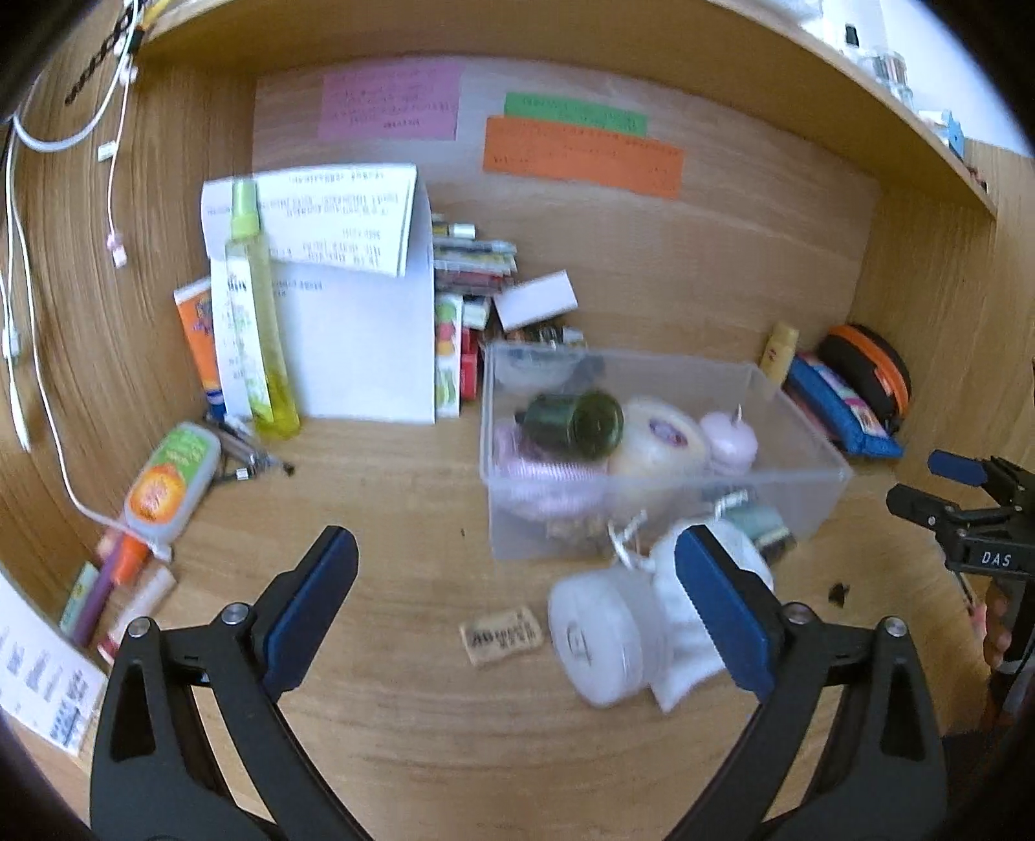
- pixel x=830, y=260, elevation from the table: 20.5 centimeters
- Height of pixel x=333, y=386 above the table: 3.2 centimeters
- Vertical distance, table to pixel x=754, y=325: 8.6 centimeters
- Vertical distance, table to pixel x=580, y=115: 28.7 centimeters
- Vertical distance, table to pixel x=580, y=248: 14.1 centimeters
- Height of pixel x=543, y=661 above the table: 0.0 centimeters
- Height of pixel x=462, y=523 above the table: 0.0 centimeters
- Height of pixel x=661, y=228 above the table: 17.8 centimeters
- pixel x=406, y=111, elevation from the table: 28.1 centimeters
